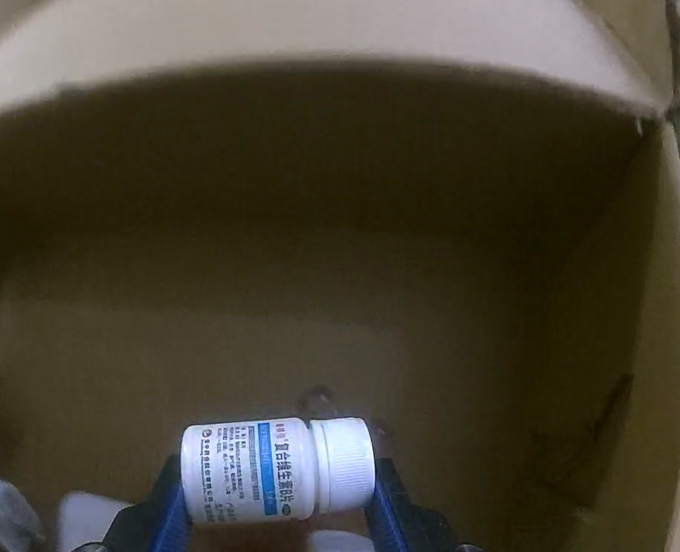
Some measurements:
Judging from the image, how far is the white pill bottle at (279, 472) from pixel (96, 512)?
I get 11.9 centimetres.
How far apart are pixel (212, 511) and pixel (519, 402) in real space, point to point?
I'd say 12.7 centimetres.
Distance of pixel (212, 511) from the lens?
I'd estimate 9.2 centimetres.
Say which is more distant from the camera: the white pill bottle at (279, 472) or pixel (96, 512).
My answer is pixel (96, 512).
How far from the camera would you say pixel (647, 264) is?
Roughly 9.6 centimetres from the viewpoint.
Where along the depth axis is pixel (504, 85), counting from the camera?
9.3 centimetres.
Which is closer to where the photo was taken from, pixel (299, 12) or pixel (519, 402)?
That's pixel (299, 12).
